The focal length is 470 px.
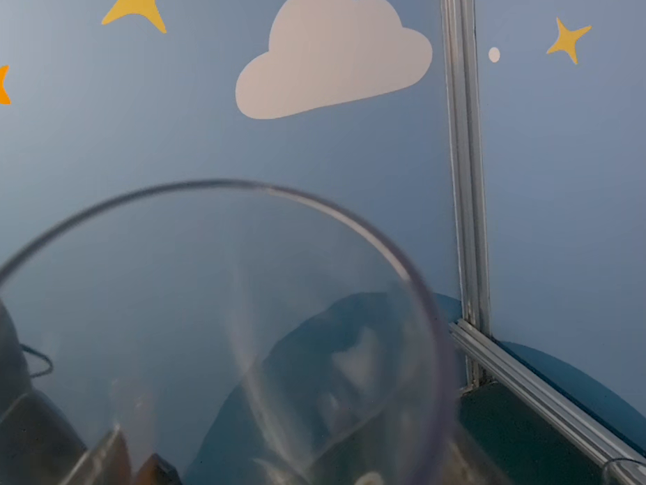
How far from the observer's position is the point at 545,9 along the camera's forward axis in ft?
1.906

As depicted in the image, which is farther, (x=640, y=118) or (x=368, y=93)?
(x=368, y=93)

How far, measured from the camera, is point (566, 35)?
0.568 metres

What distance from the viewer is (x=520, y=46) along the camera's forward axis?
62.9 centimetres

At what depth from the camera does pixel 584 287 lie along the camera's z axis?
0.676 m

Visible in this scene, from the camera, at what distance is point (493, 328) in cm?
88.8

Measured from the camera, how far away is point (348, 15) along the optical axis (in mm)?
657

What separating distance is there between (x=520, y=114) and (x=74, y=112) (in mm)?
598

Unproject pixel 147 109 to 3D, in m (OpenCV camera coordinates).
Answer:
(-0.235, -0.165, 0.587)

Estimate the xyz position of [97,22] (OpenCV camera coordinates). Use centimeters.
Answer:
(-28.2, -25.6, 53.3)

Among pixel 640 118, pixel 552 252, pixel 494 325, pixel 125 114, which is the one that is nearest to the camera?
pixel 640 118

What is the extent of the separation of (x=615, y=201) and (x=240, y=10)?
0.509 metres

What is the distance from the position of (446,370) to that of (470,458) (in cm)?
2.1

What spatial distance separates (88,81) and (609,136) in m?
0.623

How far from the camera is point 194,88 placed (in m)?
0.603

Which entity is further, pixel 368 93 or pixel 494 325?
pixel 494 325

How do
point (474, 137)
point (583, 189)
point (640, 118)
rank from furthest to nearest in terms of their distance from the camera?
1. point (474, 137)
2. point (583, 189)
3. point (640, 118)

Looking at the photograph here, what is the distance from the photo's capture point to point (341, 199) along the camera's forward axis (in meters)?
0.740

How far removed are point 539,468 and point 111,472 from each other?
2.609 feet

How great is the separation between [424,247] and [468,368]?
0.762ft

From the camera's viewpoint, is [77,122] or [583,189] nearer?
[77,122]

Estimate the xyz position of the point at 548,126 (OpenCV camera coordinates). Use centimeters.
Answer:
(28.7, -14.3, 63.5)

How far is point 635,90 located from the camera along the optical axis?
0.523 metres
